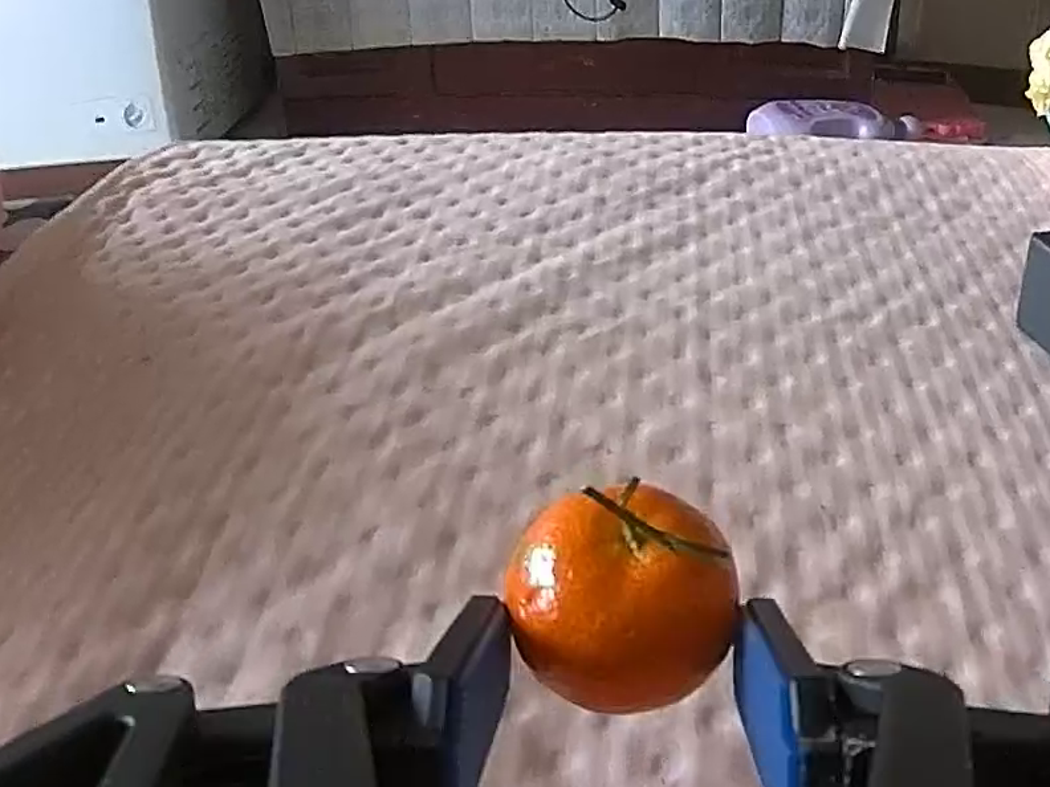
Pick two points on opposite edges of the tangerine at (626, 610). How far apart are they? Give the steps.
True size ≈ 3.6 cm
Endpoints: (589, 488), (657, 709)
Apparent size = √((657 − 589)² + (709 − 488)²) = 231 px
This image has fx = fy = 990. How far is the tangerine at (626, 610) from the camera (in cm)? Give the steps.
Distance = focal length × true size ÷ apparent size = 990 × 3.6 ÷ 231 = 15.4 cm
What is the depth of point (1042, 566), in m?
0.276
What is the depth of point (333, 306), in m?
0.398
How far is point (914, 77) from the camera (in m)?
2.016
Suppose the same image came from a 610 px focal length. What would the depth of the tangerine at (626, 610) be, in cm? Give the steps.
Distance = focal length × true size ÷ apparent size = 610 × 3.6 ÷ 231 = 9.5 cm
